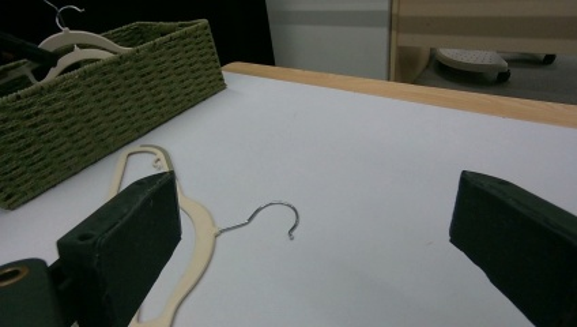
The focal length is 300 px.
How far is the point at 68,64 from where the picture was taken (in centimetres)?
45.4

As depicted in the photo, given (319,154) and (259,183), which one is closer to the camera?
(259,183)

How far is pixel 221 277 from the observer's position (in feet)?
0.80

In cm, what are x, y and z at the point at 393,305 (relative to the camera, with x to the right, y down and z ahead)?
(7.4, 9.9, 20.4)

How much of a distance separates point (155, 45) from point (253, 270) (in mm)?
375

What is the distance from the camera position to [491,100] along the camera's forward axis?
421 mm

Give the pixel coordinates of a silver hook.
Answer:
(278, 205)

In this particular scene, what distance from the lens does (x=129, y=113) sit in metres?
0.44

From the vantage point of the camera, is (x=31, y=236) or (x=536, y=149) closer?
(x=536, y=149)

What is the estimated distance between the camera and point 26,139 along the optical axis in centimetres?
35.7

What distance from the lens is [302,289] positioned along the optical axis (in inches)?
8.84

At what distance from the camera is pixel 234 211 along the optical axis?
0.994 feet

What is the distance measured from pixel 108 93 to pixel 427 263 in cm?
44.1

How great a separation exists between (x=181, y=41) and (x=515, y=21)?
1254mm

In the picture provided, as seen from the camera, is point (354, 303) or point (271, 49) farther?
point (271, 49)

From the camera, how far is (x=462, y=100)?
17.07 inches

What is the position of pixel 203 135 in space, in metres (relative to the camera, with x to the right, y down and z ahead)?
(-0.125, -0.041, 0.437)

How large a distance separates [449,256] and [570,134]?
21.8 cm
